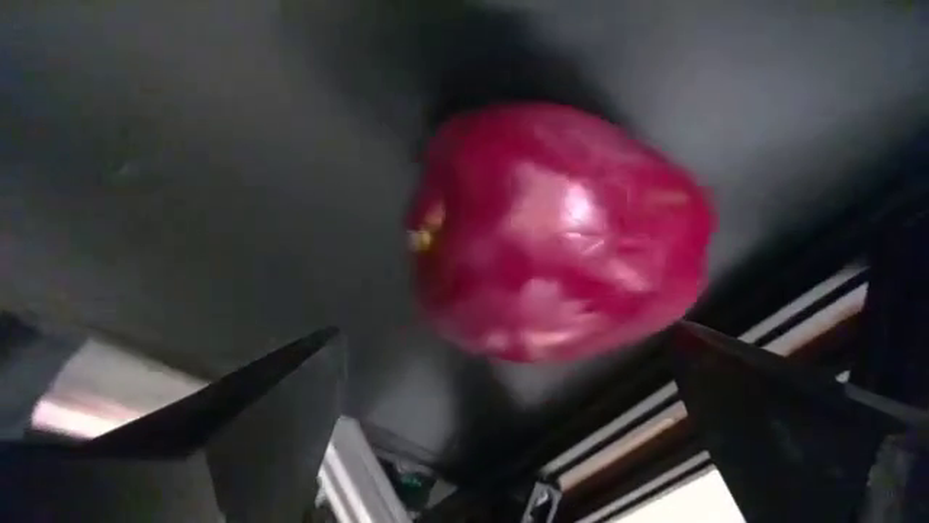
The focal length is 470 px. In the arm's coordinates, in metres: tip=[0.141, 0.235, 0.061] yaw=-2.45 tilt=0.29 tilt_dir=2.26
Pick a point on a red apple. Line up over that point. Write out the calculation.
Red apple: at (559, 234)
Spot straight below the gripper: (516, 331)
Gap right in the image ≈ 0.009 m
Gap up in the image ≈ 0.022 m
Image right, in the arm's axes = (cos(yaw), sin(yaw)) = (cos(-2.45), sin(-2.45)) = (-0.770, -0.638)
Image up, in the arm's axes = (-sin(yaw), cos(yaw)) = (0.638, -0.770)
Move = gap right × image right + gap up × image up = 0.009 × (-0.770, -0.638) + 0.022 × (0.638, -0.770) = (0.007, -0.023) m
Goal = tip + move = (0.141, 0.235) + (0.007, -0.023) = (0.148, 0.212) m
Length of the move = √(0.007² + (-0.023)²) = 0.024 m
Lined up to begin with (within 0.02 m)? 0.024 ≥ 0.02, so no
